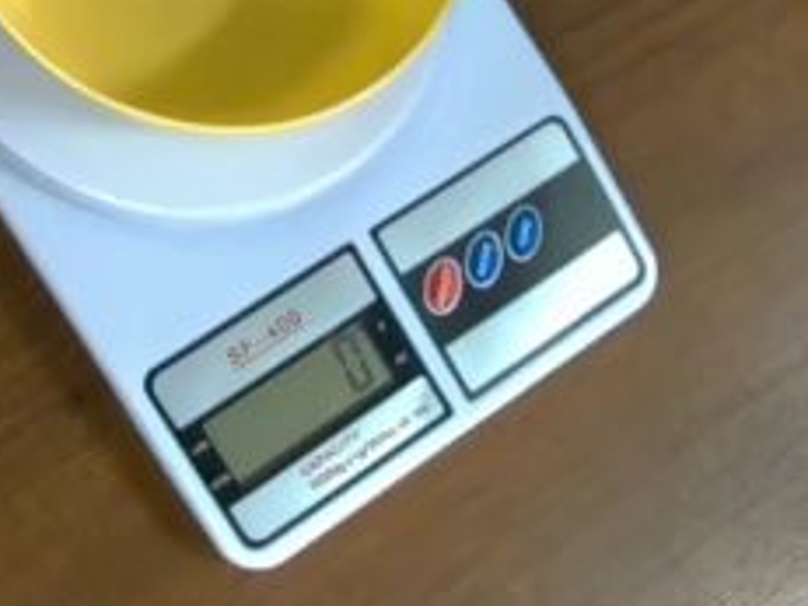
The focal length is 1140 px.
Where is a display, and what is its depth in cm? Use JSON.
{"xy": [344, 373], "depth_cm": 31.1}
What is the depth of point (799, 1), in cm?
37.7
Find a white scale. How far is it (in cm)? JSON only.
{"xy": [327, 285], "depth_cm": 30.9}
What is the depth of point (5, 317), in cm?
31.1
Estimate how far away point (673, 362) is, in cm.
35.2
